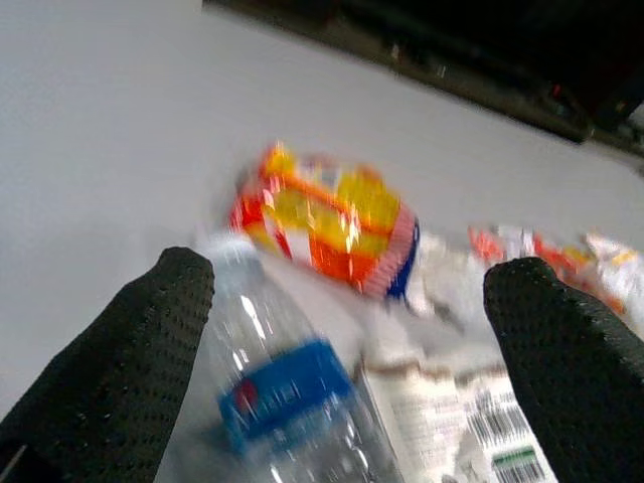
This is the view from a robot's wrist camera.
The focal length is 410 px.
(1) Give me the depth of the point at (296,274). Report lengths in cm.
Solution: 26.2 cm
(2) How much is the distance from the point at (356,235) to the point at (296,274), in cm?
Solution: 4.9 cm
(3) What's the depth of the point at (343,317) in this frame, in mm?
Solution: 253 mm
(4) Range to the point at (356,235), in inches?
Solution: 10.9 in
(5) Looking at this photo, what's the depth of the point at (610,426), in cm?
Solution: 6.3 cm
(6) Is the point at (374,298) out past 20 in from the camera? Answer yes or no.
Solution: No
